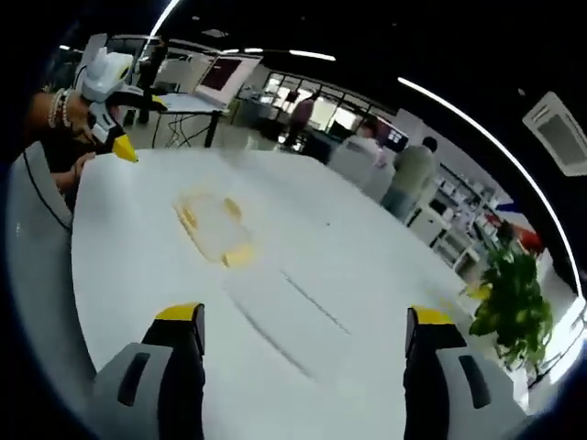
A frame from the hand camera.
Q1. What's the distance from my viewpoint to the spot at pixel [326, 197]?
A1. Around 72.3 centimeters.

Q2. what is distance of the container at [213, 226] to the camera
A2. Around 33.8 centimeters.

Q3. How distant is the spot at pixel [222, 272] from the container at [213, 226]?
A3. Around 10.5 centimeters.

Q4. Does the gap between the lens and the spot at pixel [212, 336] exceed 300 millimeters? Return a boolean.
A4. False

